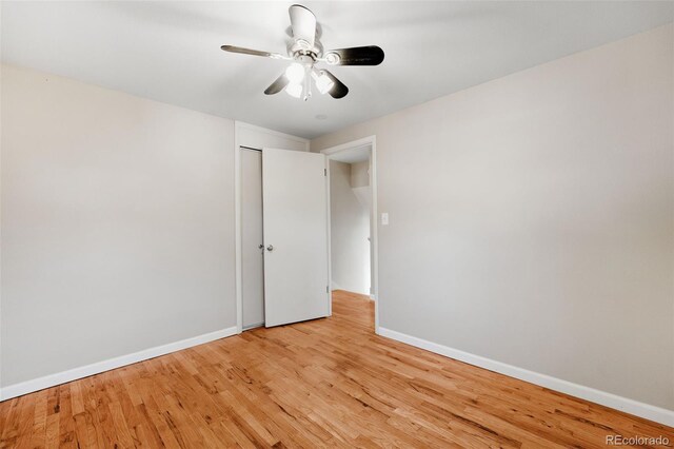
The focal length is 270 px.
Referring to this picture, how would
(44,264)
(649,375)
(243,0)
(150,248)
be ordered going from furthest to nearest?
(150,248), (44,264), (649,375), (243,0)

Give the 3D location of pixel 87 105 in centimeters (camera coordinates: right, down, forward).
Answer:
(-200, -95, 216)

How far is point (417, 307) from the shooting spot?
8.63 feet

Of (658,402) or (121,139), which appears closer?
(658,402)

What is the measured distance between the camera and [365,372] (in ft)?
7.11

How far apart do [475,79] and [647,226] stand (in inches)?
59.1

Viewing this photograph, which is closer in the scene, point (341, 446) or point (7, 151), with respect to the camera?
point (341, 446)

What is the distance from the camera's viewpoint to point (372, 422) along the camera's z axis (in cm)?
161

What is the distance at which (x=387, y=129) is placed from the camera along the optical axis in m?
2.86

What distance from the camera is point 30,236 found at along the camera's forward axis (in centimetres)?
193

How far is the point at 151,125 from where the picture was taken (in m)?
2.45

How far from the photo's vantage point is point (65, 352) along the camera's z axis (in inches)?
80.4

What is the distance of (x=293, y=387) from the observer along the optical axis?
1.96 m

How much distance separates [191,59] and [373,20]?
126 cm

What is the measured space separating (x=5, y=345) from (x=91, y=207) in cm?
106

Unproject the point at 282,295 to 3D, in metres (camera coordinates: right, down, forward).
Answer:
(-0.64, 0.84, 3.19)

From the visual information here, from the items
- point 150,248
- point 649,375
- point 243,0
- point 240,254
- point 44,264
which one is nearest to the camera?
point 243,0

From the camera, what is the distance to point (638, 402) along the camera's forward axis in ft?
5.37

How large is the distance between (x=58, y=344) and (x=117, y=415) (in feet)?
2.75

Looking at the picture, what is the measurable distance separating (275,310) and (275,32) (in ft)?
8.76

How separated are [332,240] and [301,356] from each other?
2.64 meters

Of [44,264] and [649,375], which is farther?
[44,264]

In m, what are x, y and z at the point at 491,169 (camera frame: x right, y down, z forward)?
(1.26, -0.45, 2.19)
